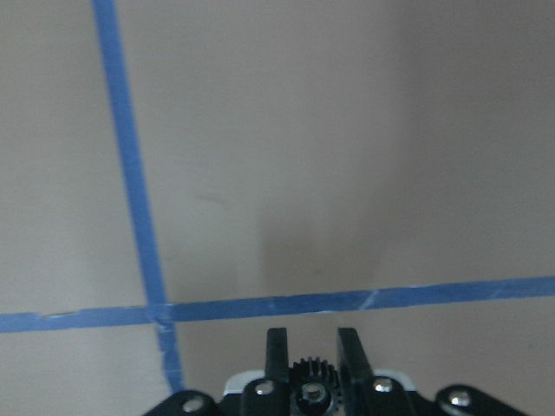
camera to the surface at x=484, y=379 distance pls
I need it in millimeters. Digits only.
201

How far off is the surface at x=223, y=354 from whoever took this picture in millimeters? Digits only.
204

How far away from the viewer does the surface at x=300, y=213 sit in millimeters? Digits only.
191

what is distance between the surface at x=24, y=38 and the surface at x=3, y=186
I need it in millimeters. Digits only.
70

